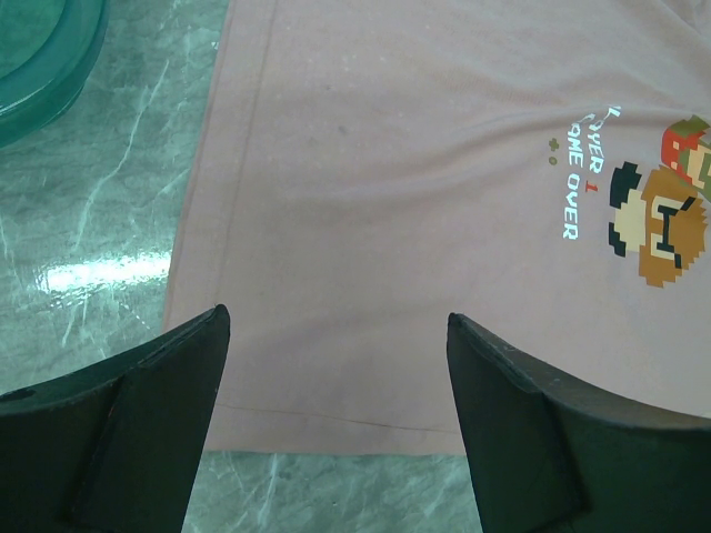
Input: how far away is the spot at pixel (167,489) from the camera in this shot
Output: The camera is 0.103 m from the spot at pixel (167,489).
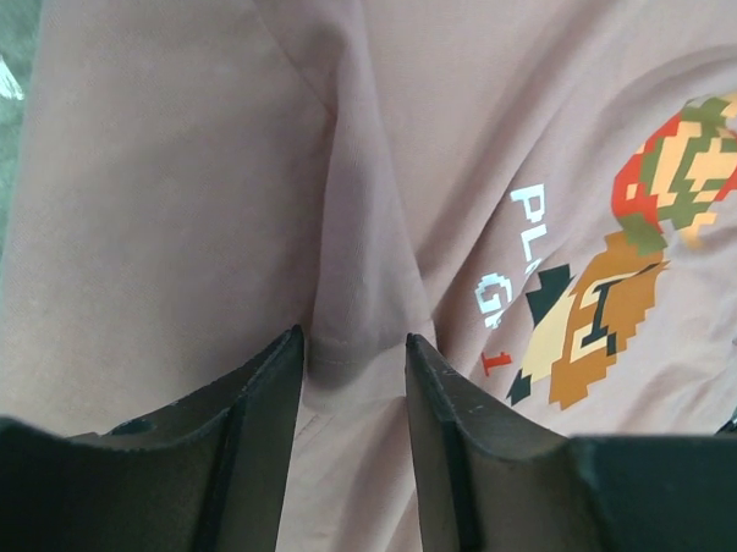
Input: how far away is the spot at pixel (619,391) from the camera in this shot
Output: The camera is 0.291 m from the spot at pixel (619,391).
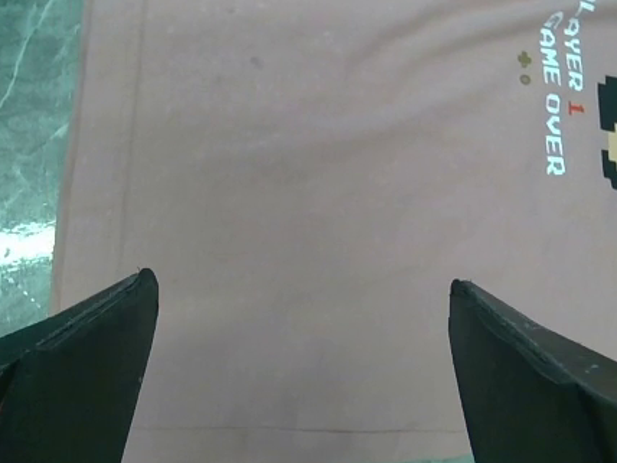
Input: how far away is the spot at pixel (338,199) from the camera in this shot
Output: The camera is 0.320 m from the spot at pixel (338,199).
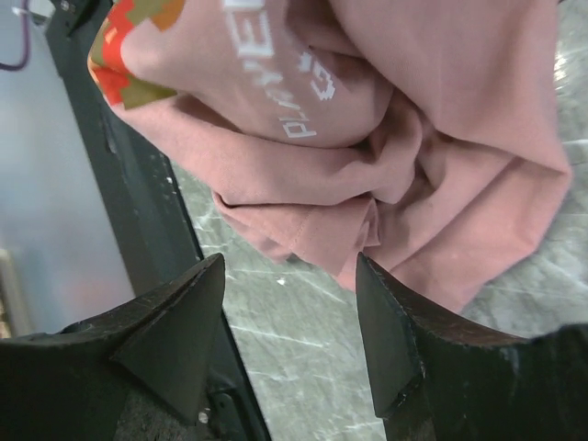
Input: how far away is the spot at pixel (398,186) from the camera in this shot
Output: The camera is 0.175 m from the spot at pixel (398,186).
